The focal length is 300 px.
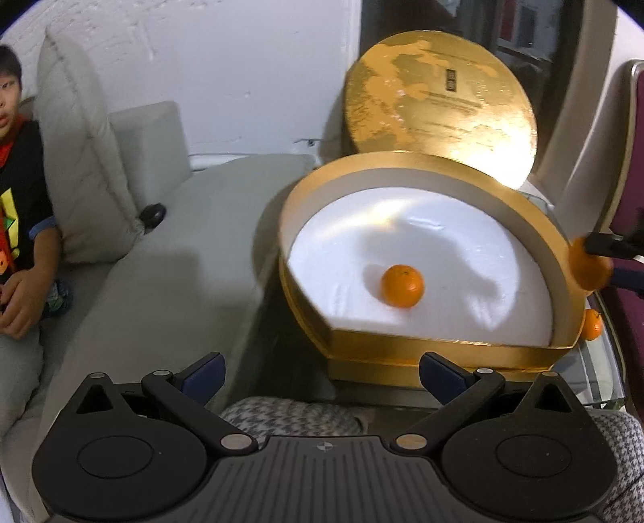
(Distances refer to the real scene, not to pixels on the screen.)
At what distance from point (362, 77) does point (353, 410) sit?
0.498m

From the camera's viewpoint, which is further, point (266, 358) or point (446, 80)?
point (446, 80)

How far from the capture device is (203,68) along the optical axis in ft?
1.427

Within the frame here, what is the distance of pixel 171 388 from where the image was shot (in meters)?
0.081

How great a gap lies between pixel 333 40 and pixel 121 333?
20.98 inches

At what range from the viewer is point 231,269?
0.337 metres

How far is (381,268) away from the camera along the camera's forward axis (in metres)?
0.334

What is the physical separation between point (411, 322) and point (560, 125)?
63.1 centimetres

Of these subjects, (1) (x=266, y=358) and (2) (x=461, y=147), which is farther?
(2) (x=461, y=147)

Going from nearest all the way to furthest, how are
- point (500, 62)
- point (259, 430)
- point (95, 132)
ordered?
point (259, 430) < point (95, 132) < point (500, 62)

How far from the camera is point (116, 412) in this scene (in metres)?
0.060

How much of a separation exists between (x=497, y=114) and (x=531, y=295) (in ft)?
1.075

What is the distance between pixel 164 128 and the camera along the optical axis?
0.481 metres

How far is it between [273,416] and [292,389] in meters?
0.072

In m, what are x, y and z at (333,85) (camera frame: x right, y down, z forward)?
(0.011, -0.347, 0.446)

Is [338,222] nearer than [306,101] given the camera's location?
Yes

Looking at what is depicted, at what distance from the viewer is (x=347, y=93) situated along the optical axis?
1.424 ft

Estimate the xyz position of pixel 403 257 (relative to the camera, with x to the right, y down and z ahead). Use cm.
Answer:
(9.1, -2.9, 34.7)

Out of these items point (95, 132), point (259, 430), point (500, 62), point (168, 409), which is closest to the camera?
point (168, 409)

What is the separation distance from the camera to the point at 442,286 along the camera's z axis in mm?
320

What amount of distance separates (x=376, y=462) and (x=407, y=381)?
0.713ft

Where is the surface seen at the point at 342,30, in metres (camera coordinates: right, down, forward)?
(0.026, -0.417, 0.366)

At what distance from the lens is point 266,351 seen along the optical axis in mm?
298
